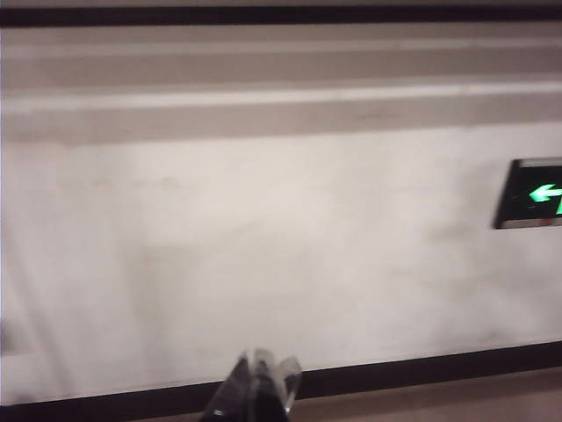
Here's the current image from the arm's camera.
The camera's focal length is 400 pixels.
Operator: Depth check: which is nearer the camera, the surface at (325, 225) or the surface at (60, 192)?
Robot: the surface at (60, 192)
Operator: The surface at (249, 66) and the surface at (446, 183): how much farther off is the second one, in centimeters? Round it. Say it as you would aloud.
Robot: sixteen centimetres
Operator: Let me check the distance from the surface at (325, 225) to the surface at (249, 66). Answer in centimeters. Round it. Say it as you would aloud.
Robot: thirty-four centimetres
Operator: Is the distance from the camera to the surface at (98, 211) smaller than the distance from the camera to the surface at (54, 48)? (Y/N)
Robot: N
